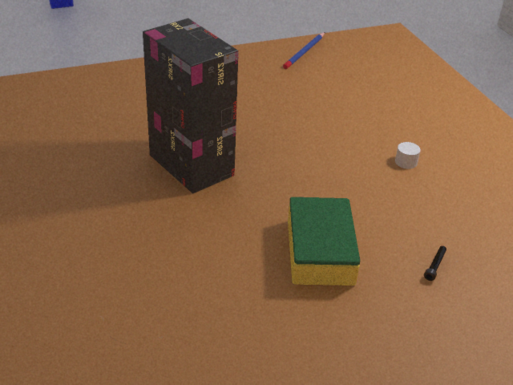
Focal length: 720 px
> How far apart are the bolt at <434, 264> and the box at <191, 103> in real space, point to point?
30.9 cm
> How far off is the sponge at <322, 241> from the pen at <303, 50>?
47.1 cm
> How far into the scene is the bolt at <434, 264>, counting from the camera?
76.3 cm
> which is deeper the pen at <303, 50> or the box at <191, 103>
the pen
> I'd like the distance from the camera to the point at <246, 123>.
97.5 cm
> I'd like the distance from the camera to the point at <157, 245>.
78.1 cm
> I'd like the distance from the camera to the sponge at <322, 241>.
74.4 cm
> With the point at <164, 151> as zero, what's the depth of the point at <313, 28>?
184.1 cm
